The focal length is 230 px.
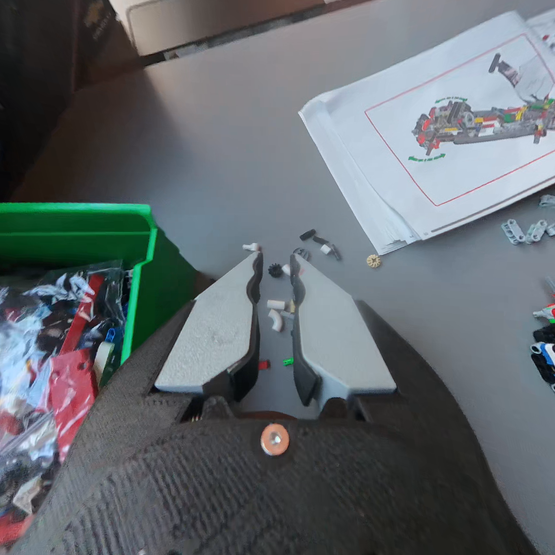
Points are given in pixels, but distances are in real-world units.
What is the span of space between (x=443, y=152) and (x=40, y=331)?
1.272 feet

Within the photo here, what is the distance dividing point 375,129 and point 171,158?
225 mm

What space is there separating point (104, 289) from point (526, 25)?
50.2 centimetres

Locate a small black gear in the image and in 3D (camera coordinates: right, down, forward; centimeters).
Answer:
(273, 270), at (-0.4, -0.7, 22.1)

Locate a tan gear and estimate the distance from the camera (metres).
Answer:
(373, 260), 0.223 metres

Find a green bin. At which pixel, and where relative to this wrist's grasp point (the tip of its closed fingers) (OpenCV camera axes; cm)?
(144, 270), offset (-7.3, 1.1, -2.4)

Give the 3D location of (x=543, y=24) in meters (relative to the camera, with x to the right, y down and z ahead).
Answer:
(0.308, -0.293, 0.269)

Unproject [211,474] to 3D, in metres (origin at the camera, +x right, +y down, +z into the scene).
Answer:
(-0.013, 0.038, 0.045)

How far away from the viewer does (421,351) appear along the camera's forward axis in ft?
0.669

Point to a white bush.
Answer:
(325, 250)

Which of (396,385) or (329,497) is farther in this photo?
(396,385)

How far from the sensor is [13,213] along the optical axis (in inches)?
5.47

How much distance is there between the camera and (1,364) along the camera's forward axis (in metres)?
0.169

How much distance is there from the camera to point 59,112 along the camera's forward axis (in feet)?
0.925

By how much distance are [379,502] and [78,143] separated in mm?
395

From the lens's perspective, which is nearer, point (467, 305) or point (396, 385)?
point (396, 385)

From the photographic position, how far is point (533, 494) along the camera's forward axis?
0.177 meters

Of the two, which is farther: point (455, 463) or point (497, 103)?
point (497, 103)

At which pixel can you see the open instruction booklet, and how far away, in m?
(450, 134), 0.238 m

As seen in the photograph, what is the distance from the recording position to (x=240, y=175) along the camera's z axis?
0.253m

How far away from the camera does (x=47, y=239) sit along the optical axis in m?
0.168

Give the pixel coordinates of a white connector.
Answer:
(251, 246)

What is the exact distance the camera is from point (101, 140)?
10.73 inches
